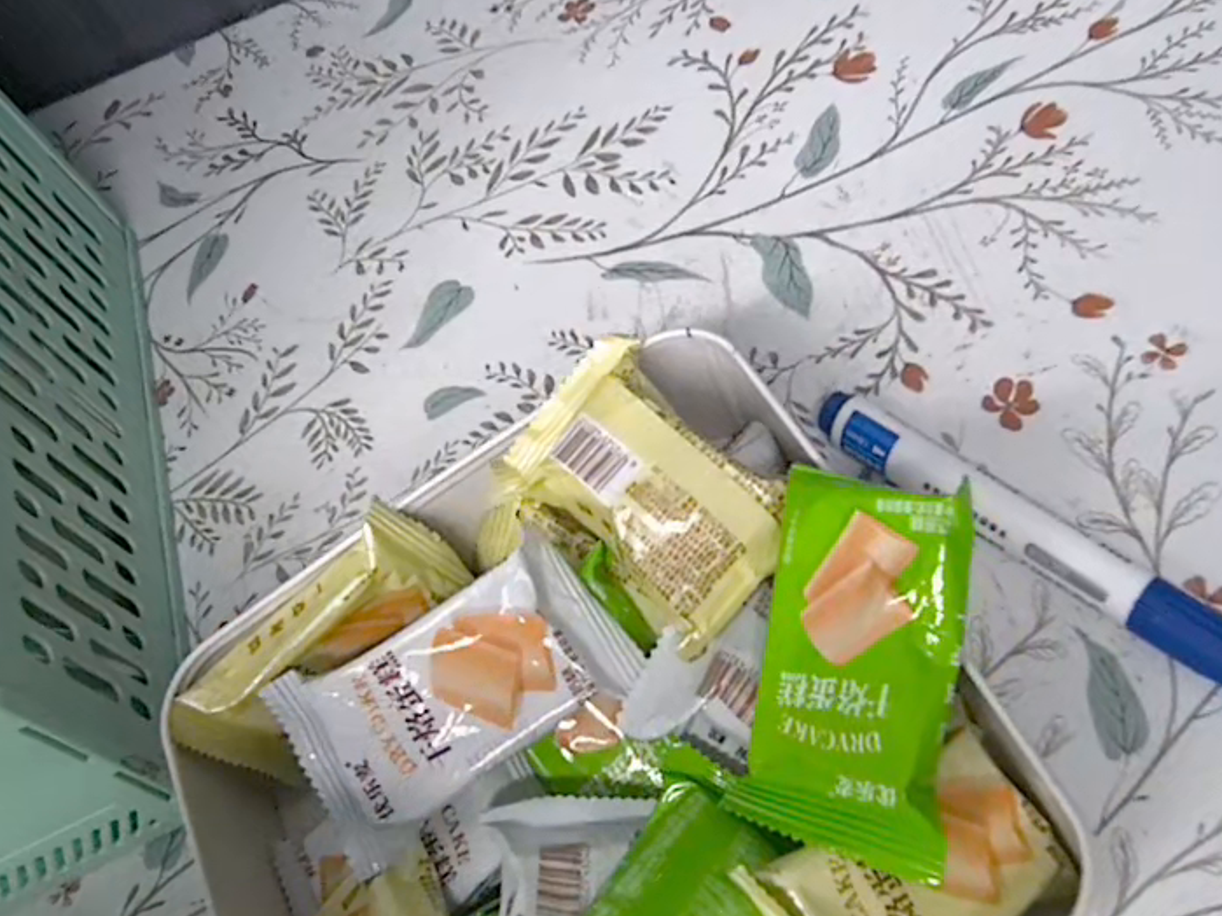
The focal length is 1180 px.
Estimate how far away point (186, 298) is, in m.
0.478
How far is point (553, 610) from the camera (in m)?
0.305
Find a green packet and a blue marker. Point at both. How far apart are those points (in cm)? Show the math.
Green packet: at (866, 624), depth ≈ 26.7 cm
Blue marker: at (1215, 640), depth ≈ 29.6 cm
Offset in the image plane ≈ 9.2 cm
Depth offset = 29.6 - 26.7 = 2.9 cm
Distance = √(offset in the image plane² + depth offset²) = √(9.2² + 2.9²) = 9.6 cm
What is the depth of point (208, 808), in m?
0.316
